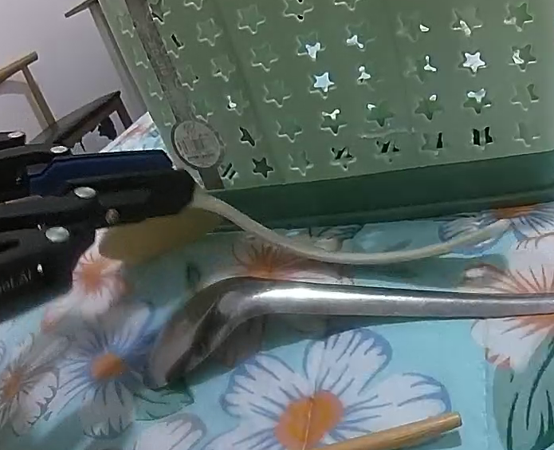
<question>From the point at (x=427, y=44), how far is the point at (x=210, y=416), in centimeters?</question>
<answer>14.4</answer>
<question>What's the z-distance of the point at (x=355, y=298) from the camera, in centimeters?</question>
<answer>15.4</answer>
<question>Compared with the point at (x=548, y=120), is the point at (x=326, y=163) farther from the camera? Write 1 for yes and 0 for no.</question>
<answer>1</answer>
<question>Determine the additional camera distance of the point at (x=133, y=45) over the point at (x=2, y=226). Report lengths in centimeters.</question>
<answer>7.8</answer>
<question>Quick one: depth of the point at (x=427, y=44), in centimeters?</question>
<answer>16.2</answer>
